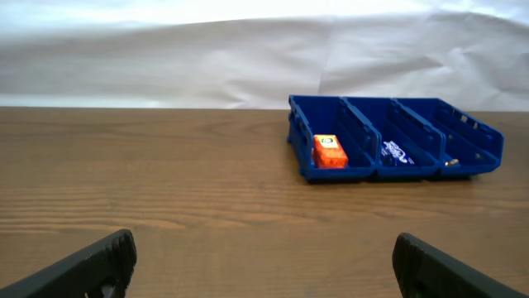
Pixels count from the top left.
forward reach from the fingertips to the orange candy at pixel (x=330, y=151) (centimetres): 29.1
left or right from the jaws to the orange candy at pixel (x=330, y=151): right
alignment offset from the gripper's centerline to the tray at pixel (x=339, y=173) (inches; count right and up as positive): 3.9, -5.1
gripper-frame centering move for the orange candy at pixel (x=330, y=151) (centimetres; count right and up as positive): 8.7, -10.6
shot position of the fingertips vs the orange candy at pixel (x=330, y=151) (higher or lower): lower
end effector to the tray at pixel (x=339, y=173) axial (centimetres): 26.6
